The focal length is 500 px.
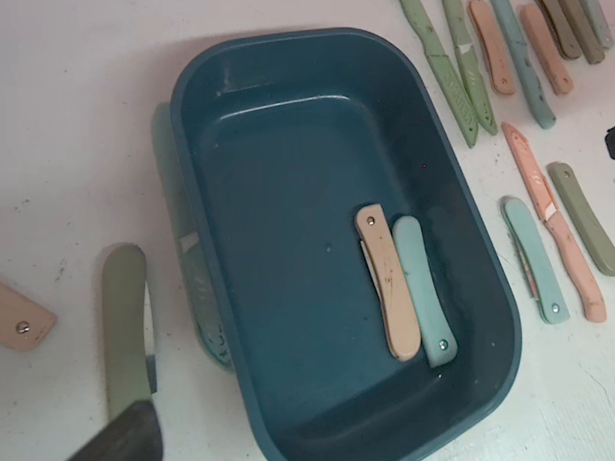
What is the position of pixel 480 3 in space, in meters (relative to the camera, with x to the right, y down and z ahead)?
(0.167, -0.206, 0.442)

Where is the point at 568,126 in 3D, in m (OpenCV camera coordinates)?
(0.244, -0.089, 0.426)

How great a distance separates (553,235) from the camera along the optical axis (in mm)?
388

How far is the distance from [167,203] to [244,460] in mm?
146

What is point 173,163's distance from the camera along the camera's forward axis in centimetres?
34.4

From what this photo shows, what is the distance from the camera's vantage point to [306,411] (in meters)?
0.32

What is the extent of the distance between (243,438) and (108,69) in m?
0.23

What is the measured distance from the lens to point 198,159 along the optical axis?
13.63 inches

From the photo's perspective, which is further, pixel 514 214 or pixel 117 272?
pixel 514 214

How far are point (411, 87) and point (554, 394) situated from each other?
230 millimetres

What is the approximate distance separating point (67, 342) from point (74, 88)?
0.483ft

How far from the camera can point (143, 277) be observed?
0.32 meters

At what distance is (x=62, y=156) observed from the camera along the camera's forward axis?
33.5cm

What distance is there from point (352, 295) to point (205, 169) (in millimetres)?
124

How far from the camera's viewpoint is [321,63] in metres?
0.36

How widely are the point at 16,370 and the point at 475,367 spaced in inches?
9.89

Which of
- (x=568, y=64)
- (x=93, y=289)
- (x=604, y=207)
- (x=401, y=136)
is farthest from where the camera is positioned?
(x=568, y=64)

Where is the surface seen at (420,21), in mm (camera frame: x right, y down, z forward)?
(101, -175, 418)

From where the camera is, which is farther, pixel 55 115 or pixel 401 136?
pixel 401 136

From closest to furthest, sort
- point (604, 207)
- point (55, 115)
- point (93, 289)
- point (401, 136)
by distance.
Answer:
1. point (93, 289)
2. point (55, 115)
3. point (401, 136)
4. point (604, 207)

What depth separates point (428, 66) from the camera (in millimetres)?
413

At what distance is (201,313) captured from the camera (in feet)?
1.05

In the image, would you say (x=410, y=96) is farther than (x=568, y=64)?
No
